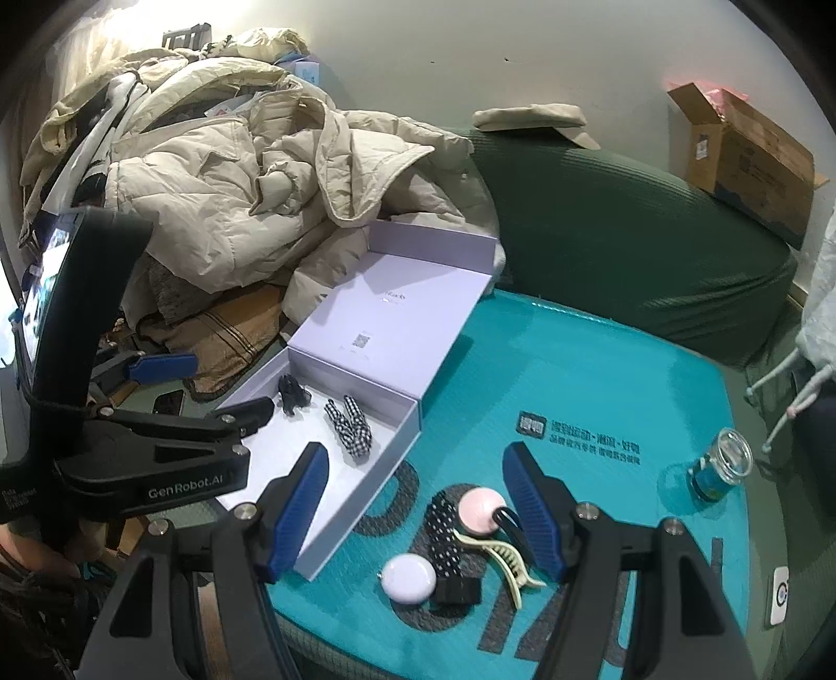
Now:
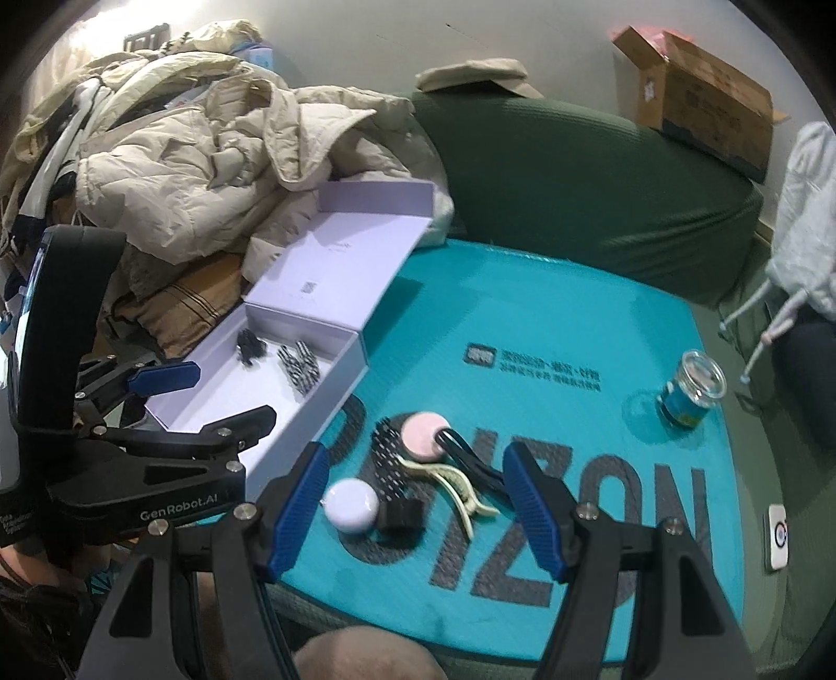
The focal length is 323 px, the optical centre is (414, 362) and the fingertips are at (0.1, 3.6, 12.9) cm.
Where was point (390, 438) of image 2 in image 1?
[447, 513]
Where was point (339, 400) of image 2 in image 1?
[392, 467]
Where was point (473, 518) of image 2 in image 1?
[522, 590]
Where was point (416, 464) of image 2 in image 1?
[471, 539]
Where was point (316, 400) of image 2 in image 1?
[374, 472]
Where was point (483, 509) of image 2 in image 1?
[532, 583]
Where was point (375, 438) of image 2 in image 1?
[433, 512]
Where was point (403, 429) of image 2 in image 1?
[460, 503]
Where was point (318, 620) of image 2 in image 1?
[360, 675]
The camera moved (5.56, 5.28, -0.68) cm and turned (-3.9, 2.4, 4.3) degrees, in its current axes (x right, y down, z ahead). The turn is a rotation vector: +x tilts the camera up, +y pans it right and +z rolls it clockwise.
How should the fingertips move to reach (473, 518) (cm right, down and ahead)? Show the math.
In image 1: (522, 590)
Lens distortion: too large to triangulate
Estimated depth ≈ 27.5 cm
Right of the camera ≈ 5.6 cm
Down from the camera ≈ 14.7 cm
From the fingertips = (right, down, depth) - fingertips = (5.6, 14.7, 27.5) - (0.1, 3.6, 12.9) = (5.5, 11.1, 14.6) cm
Is that point where the fingertips would close? no
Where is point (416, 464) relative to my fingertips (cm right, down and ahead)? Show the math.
In image 1: (471, 539)
Lens distortion: too large to triangulate
Estimated depth ≈ 31.3 cm
Right of the camera ≈ 0.2 cm
Down from the camera ≈ 10.2 cm
From the fingertips = (right, down, depth) - fingertips = (0.2, 10.2, 31.3) - (0.1, 3.6, 12.9) = (0.1, 6.6, 18.4) cm
Is that point where the fingertips would close? no
